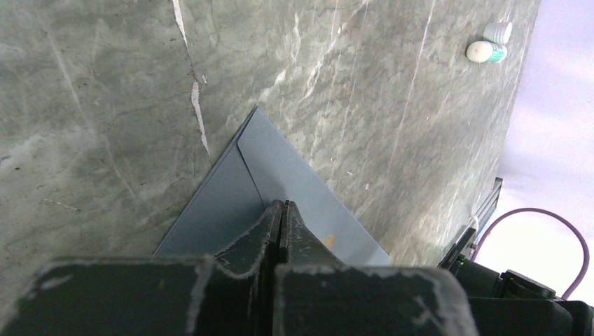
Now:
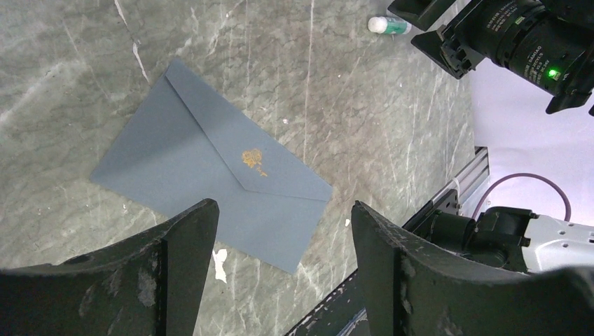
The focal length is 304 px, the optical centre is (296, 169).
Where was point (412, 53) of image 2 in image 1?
[487, 83]
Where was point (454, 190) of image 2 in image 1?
[474, 230]
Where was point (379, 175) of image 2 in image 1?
[427, 229]
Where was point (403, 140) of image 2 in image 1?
[454, 185]
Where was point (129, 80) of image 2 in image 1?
[177, 157]
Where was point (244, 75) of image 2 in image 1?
[340, 128]
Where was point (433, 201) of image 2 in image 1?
[456, 244]
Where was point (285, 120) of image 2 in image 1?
[367, 185]
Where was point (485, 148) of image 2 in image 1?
[501, 179]
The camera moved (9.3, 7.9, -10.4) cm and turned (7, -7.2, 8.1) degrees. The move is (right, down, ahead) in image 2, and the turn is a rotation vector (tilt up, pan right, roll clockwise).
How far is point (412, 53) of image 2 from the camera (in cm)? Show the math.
Same point in image 1: (487, 83)
Lens distortion: small
With the camera's turn undone = (487, 83) rotated by (-7, 7.2, -8.1) degrees = (524, 86)
Disparity in x = 524 - 412 = 112 px
Pixels from centre = 524 - 296 = 228 px
Depth = (focal length × move right - pixels from centre × move ahead) / disparity = (304 × 9.3 - 228 × (-10.4)) / 112 = (2827.2 - (-2371.2)) / 112 = 5198.4 / 112 = 46.4 cm
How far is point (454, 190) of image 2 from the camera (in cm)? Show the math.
Same point in image 1: (474, 230)
Lens distortion: small
With the camera's turn undone = (474, 230) rotated by (-7, 7.2, -8.1) degrees = (547, 245)
Disparity in x = 547 - 454 = 93 px
Pixels from centre = 547 - 296 = 251 px
Depth = (focal length × move right - pixels from centre × move ahead) / disparity = (304 × 9.3 - 251 × (-10.4)) / 93 = (2827.2 - (-2610.4)) / 93 = 5437.6 / 93 = 58.5 cm
